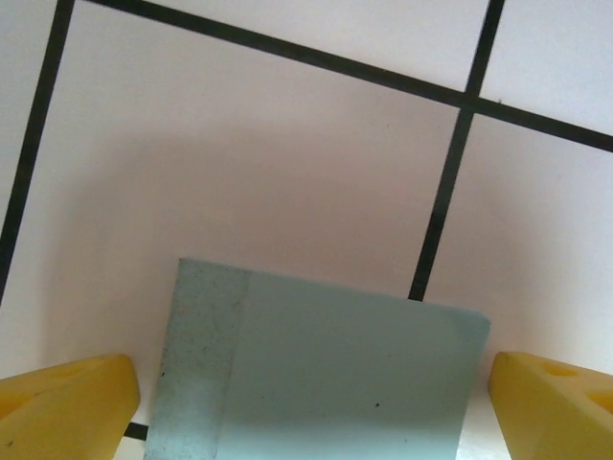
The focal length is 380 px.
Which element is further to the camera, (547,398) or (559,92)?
(559,92)

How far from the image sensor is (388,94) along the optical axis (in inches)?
3.64

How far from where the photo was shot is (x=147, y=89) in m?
0.09

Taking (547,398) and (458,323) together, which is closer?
(547,398)

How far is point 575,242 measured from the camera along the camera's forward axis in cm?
9.6

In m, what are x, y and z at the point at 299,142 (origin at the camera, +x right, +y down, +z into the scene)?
(-0.001, -0.022, 0.092)

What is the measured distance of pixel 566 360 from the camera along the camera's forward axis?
0.10m

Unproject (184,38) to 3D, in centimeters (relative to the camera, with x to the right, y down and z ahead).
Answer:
(-2.9, -4.6, 9.0)

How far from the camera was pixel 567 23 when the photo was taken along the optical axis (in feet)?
0.30

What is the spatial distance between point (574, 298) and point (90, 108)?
130 mm

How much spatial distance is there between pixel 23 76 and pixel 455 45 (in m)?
0.10

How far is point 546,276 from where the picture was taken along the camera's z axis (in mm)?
96

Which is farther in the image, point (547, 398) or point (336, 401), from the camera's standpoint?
point (336, 401)

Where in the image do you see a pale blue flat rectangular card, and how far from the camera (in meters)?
(316, 364), 0.093 meters

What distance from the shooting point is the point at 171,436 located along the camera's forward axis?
9.3 centimetres

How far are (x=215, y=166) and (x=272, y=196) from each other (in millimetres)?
16

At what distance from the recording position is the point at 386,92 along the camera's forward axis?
9.2 cm
